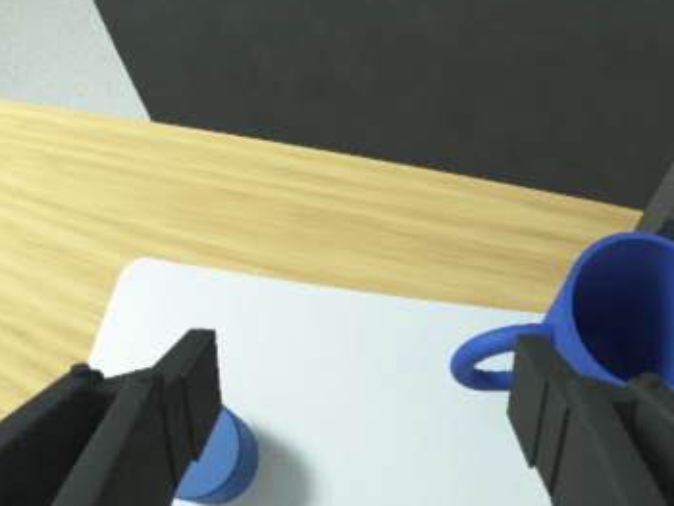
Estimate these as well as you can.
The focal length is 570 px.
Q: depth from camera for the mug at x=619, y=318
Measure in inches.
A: 9.8 inches
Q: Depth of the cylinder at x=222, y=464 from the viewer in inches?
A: 9.4 inches
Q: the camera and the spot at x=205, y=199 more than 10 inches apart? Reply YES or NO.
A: YES
